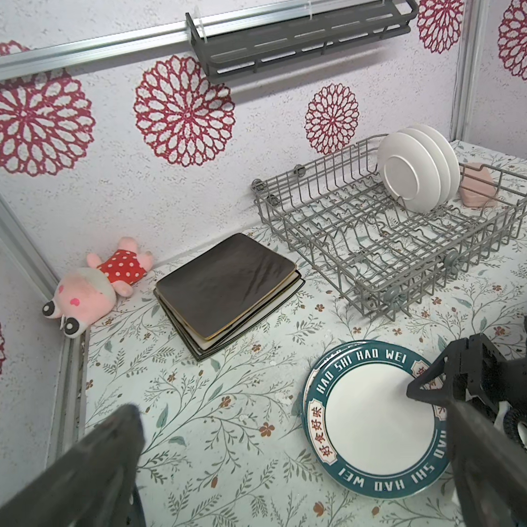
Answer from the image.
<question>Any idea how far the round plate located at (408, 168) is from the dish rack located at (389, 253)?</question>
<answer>16.8 centimetres.</answer>
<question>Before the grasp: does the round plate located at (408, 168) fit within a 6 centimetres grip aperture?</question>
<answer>No.</answer>
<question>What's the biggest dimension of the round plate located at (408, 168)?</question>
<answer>17.3 centimetres.</answer>
